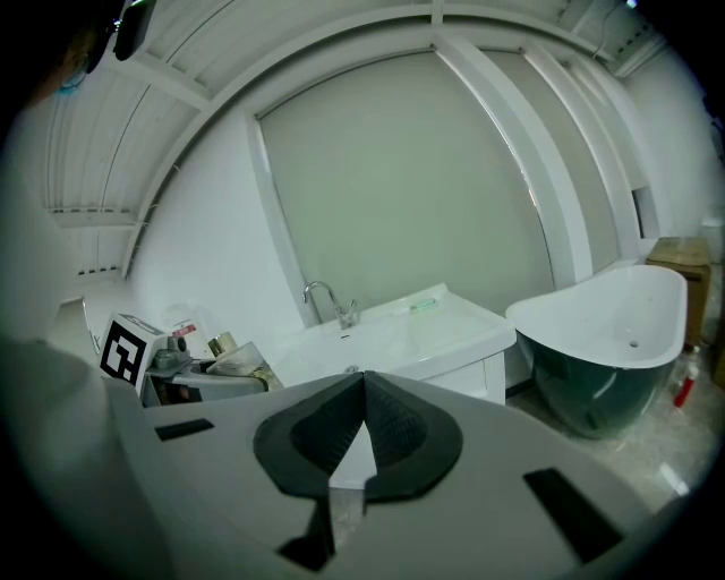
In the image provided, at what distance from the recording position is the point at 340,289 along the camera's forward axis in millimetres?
1037

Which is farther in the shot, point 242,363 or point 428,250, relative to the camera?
point 428,250

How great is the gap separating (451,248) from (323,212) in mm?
785

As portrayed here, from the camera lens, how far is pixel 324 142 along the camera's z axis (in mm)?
911

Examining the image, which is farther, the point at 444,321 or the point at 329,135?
the point at 329,135

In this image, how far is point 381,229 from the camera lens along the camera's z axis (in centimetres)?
94.3

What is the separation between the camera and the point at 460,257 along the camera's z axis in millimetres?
890

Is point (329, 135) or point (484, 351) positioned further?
point (329, 135)

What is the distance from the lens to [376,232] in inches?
37.38

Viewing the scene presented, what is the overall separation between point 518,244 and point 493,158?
21.99 inches

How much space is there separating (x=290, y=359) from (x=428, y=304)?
0.686 m

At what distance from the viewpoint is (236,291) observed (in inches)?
39.46

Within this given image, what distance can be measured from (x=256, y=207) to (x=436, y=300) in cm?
112.8

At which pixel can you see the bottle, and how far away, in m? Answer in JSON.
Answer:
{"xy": [225, 347], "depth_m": 0.162}

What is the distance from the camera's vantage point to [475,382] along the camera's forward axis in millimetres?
329

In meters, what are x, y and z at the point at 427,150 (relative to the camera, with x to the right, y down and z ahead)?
(0.379, -0.821, 0.822)

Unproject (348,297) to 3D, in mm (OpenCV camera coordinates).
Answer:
(-95, 58, 1035)

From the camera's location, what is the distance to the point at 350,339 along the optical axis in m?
0.773
